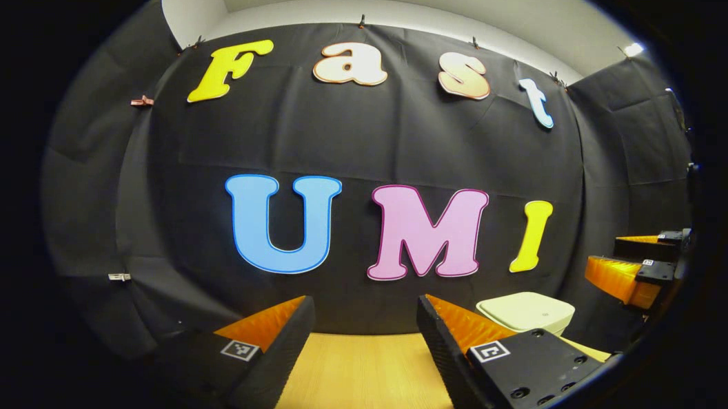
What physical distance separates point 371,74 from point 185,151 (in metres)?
0.678

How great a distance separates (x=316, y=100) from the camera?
1.896 ft

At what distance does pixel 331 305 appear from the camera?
1.986 feet

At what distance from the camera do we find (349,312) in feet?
2.016

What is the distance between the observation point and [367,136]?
58.9cm

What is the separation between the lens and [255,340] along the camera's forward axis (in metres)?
0.080

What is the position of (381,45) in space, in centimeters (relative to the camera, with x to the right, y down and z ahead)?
(6.4, -65.8, 60.3)

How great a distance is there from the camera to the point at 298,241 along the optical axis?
0.564 metres

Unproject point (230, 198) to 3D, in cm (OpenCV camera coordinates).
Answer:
(-37.6, -1.7, 54.2)

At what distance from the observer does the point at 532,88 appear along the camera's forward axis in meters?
0.611

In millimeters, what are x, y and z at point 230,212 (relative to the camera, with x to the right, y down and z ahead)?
(-378, 28, 546)

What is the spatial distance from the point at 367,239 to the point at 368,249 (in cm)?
3.1

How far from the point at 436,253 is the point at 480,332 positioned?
538mm

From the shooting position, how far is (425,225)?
0.589 metres

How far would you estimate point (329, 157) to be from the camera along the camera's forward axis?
0.578 meters

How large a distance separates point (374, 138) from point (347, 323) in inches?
25.81

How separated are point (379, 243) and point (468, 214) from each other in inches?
10.91

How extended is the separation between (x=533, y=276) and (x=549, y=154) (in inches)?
21.01
